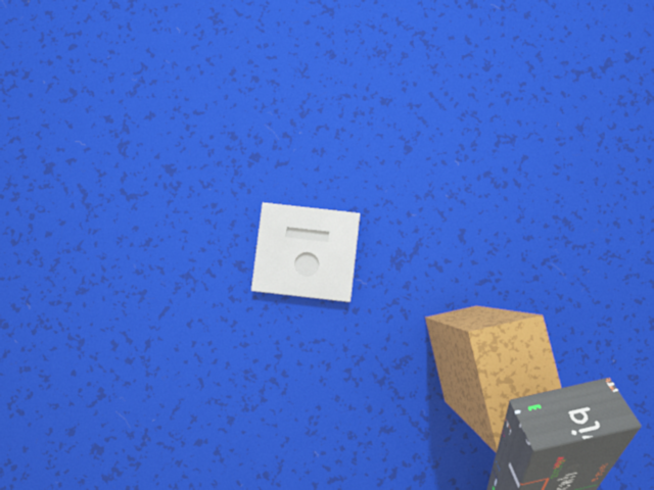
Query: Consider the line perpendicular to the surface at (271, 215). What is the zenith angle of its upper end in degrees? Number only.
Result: 0
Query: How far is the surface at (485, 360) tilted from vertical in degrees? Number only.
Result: 90
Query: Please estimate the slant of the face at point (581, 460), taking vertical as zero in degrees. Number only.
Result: 41
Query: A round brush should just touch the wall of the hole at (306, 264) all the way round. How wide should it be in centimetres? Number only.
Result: 1.9
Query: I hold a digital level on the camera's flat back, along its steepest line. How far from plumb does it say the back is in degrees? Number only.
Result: 85
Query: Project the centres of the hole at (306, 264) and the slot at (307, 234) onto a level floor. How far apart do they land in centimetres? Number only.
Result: 2.3
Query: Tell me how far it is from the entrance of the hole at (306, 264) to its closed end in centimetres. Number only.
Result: 0.4
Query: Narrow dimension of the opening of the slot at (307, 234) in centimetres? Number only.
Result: 0.8
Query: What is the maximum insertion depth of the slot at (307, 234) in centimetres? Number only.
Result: 0.4
